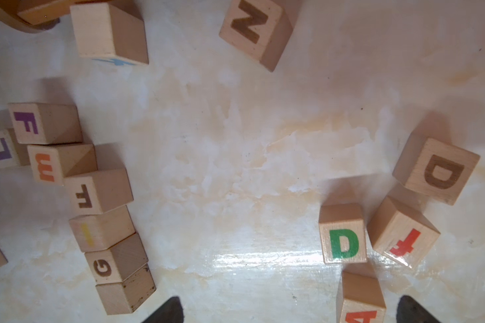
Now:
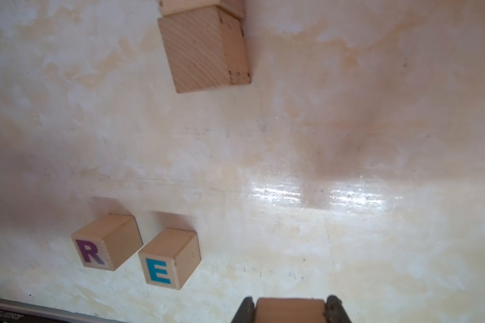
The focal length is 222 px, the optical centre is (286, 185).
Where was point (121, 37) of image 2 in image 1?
[86, 265]
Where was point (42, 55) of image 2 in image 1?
[43, 271]
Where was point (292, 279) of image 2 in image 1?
out of view
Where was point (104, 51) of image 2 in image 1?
[77, 271]
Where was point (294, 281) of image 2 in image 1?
out of view
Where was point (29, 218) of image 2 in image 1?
out of view
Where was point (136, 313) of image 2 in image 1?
out of view
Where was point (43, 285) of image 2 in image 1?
out of view
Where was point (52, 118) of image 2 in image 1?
[47, 302]
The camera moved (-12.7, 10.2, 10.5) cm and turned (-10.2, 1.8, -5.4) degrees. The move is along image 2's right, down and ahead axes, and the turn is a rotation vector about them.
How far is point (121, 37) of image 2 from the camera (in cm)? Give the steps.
Match in image 1: (86, 265)
Lens distortion: small, but non-square pixels can throw off triangulation
Depth by eye ~ 13.5 cm
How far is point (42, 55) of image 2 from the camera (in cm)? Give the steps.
Match in image 1: (43, 271)
Lens distortion: small, but non-square pixels can throw off triangulation
Depth by eye ~ 14.9 cm
